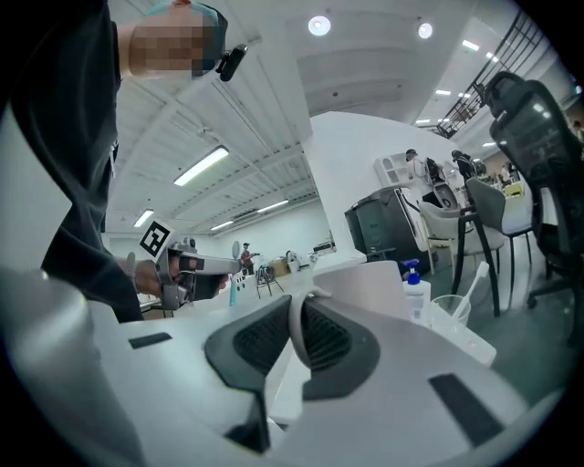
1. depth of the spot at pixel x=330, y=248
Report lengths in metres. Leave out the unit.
2.42
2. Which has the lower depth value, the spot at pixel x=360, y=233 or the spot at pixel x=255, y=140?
spot at pixel x=360, y=233
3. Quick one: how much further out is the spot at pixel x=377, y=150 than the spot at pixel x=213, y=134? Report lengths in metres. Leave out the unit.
1.08
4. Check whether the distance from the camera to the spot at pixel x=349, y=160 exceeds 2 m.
yes
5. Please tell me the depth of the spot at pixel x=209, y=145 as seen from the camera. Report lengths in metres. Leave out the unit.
1.78
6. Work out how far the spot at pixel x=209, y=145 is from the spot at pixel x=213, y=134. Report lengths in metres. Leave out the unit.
0.53
